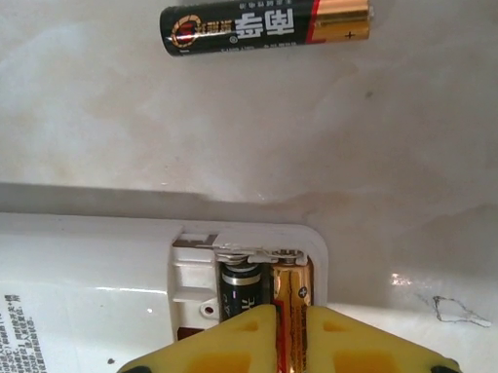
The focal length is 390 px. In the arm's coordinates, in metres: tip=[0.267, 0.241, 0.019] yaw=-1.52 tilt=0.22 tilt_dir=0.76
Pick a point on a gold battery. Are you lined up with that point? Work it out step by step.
Gold battery: at (291, 279)
Spot straight below the gripper: (297, 298)
Gap right in the picture ≈ 0.000 m
Gap up in the picture ≈ 0.012 m
Picture right, in the arm's axes = (cos(yaw), sin(yaw)) = (cos(-1.52), sin(-1.52)) = (0.051, -0.999)
Picture up, in the arm's axes = (-sin(yaw), cos(yaw)) = (0.999, 0.051)
Move = gap right × picture right + gap up × picture up = 0.000 × (0.051, -0.999) + 0.012 × (0.999, 0.051) = (0.012, 0.001) m
New position = tip + move = (0.267, 0.241) + (0.012, 0.001) = (0.279, 0.242) m
Length of the move = √(0.012² + 0.001²) = 0.012 m
Lined up (within 0.02 m)? 0.012 < 0.02, so yes
